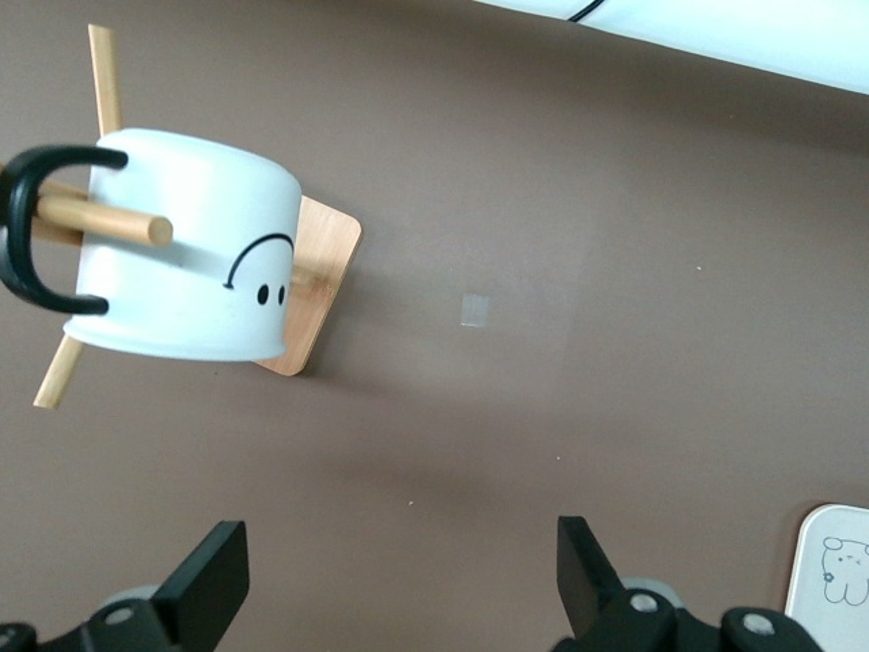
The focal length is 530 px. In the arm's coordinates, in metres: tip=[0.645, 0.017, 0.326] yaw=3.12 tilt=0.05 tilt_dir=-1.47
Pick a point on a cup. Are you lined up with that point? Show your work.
Cup: pixel (204, 298)
Going straight down, the gripper lands at: (431, 384)
Error right in the image ≈ -0.086 m
Error up in the image ≈ 0.076 m
Image right, in the arm's axes = (cos(yaw), sin(yaw)) = (cos(3.12), sin(3.12)) = (-1.000, 0.022)
Image up, in the arm's axes = (-sin(yaw), cos(yaw)) = (-0.022, -1.000)
Move = error right · image right + error up · image up = -0.086 · (-1.000, 0.022) + 0.076 · (-0.022, -1.000) = (0.084, -0.078) m
Goal = tip + move = (0.645, 0.017) + (0.084, -0.078) = (0.729, -0.061) m
Distance to move = √(0.084² + (-0.078)²) = 0.115 m
Lined up (within 0.02 m)? 0.115 ≥ 0.02, so no
